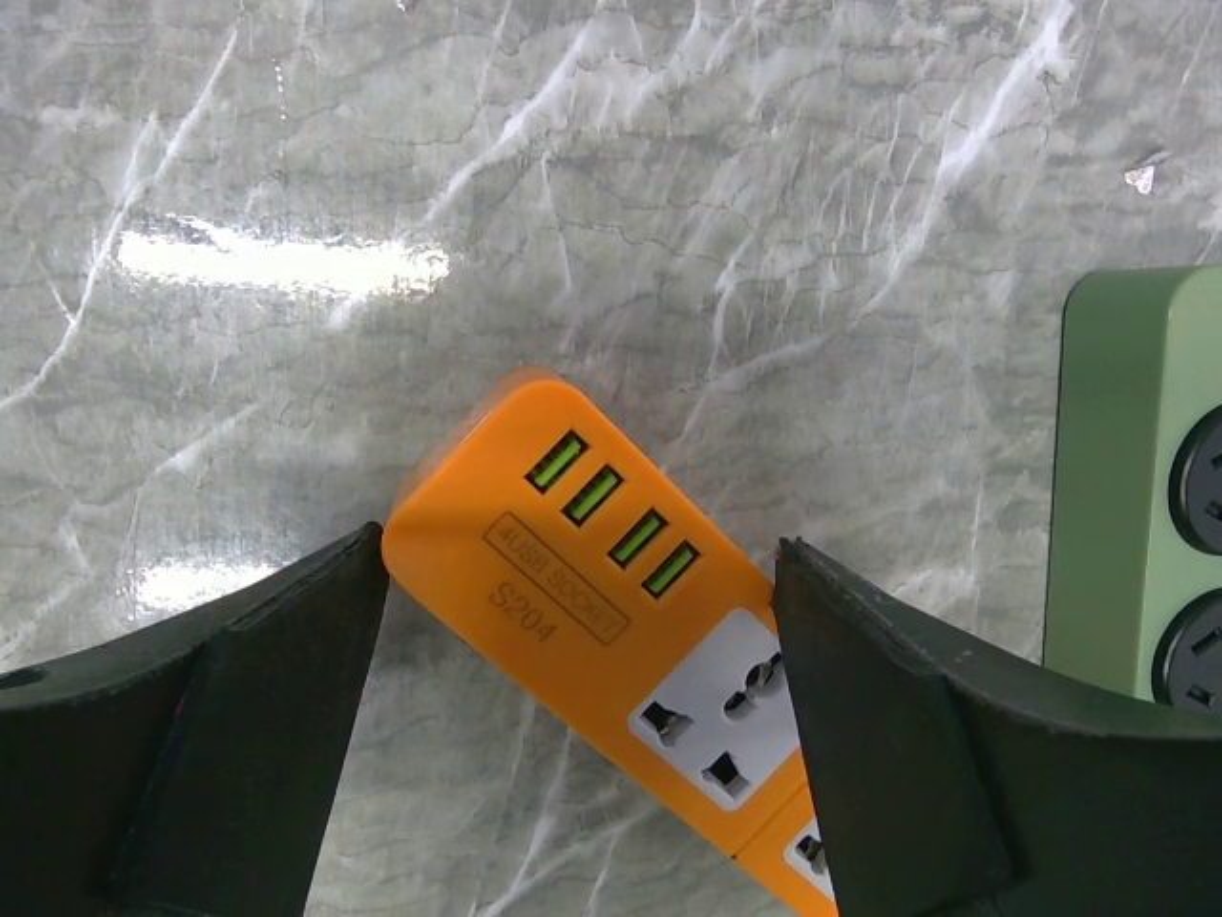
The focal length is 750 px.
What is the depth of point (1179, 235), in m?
0.19
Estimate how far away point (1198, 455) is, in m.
0.16
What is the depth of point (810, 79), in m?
0.16
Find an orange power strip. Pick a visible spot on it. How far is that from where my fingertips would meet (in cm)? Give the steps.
Where the fingertips would meet: pixel (578, 552), depth: about 14.9 cm
Orange power strip: pixel (573, 554), depth: about 13.8 cm
Ahead = object depth - fingertip depth = 13.8 - 14.9 = -1.1 cm
Right of the fingertips: about -0.1 cm
Down from the fingertips: about -0.1 cm
Distance = sqrt(ahead^2 + right^2 + down^2) = sqrt((-1.1)^2 + (-0.1)^2 + (-0.1)^2) = 1.1 cm
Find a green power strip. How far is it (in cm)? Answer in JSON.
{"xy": [1146, 497], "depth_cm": 16.9}
